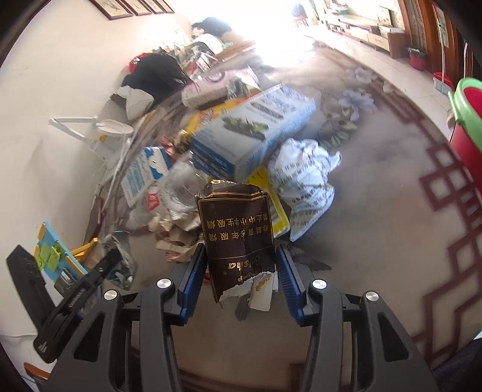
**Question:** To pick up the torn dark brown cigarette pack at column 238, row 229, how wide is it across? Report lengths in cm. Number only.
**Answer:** 4.3

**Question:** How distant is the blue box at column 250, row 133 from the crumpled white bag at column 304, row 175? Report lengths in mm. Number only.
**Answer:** 53

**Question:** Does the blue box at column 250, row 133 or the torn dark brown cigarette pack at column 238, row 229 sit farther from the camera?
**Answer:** blue box

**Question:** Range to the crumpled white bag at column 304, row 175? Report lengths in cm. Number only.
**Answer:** 12.3

